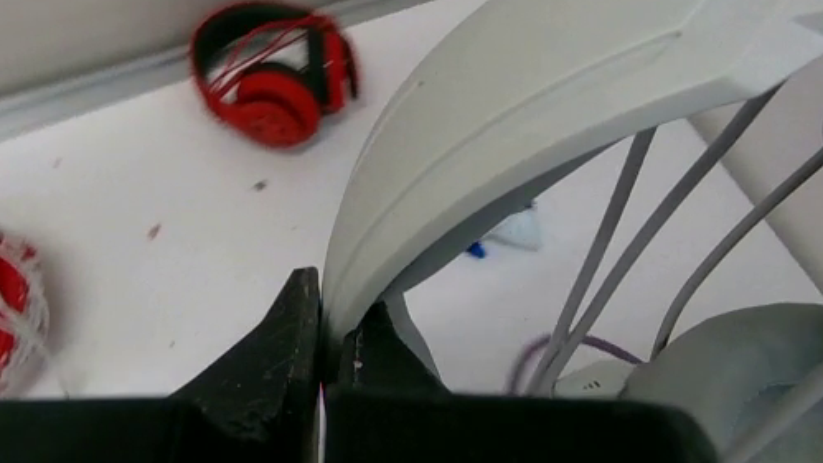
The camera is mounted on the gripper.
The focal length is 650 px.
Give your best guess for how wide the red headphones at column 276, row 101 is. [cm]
14.9 centimetres
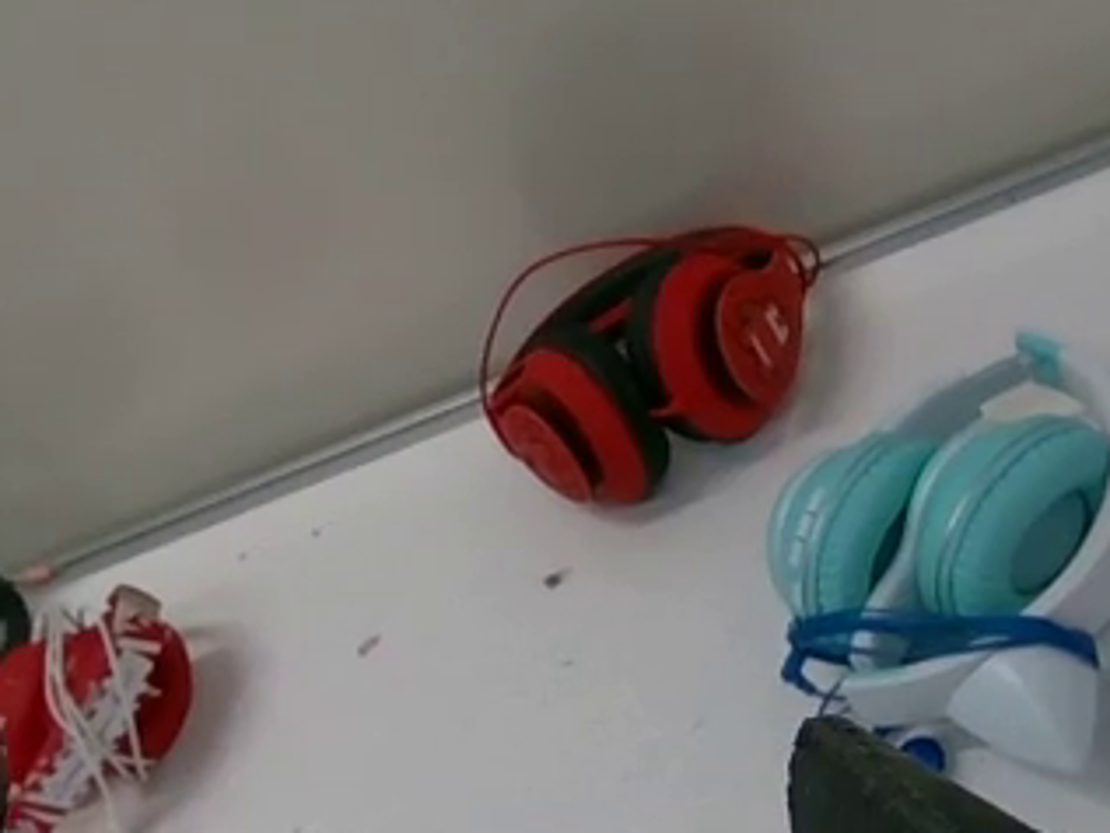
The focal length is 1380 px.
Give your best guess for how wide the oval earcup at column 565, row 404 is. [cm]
6.2 centimetres
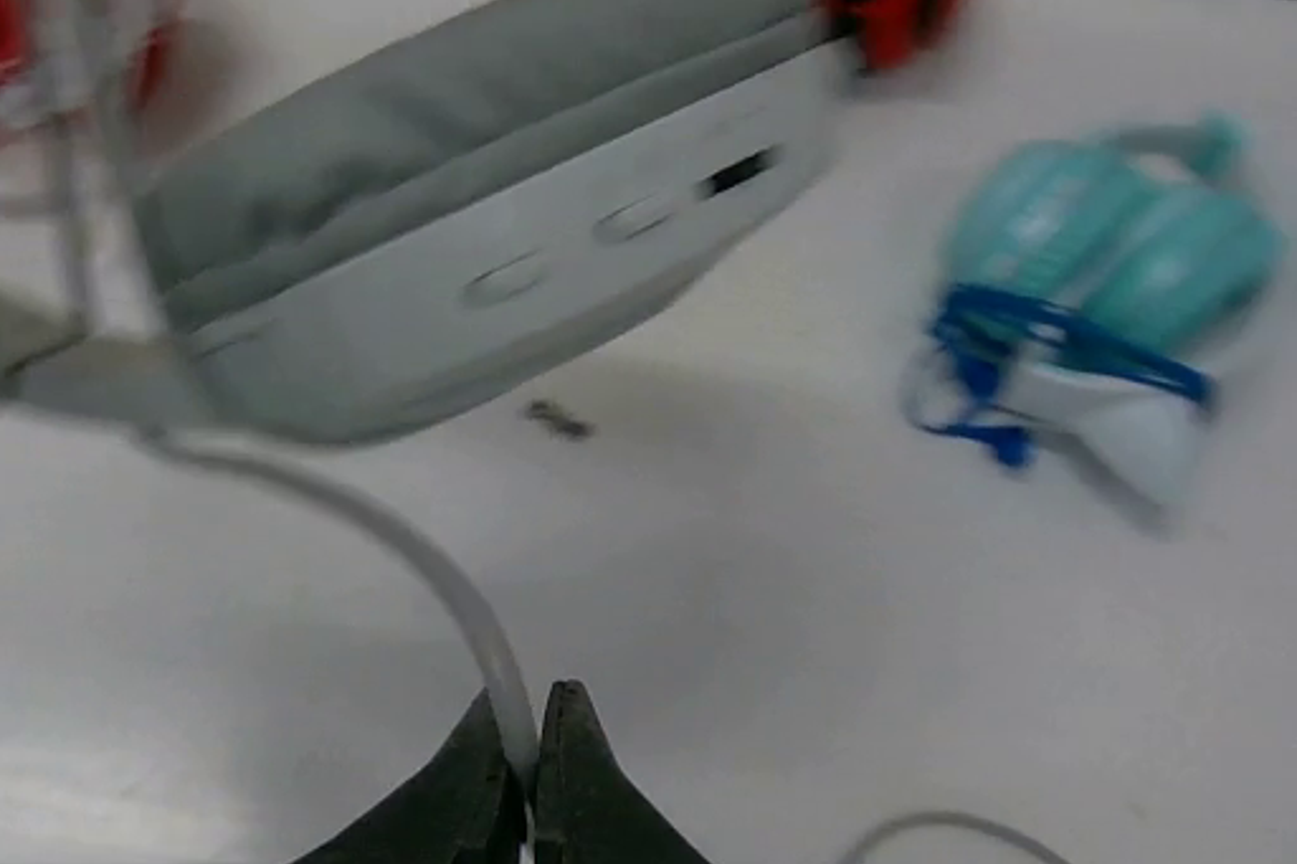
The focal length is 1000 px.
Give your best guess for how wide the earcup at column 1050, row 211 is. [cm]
5.1 centimetres
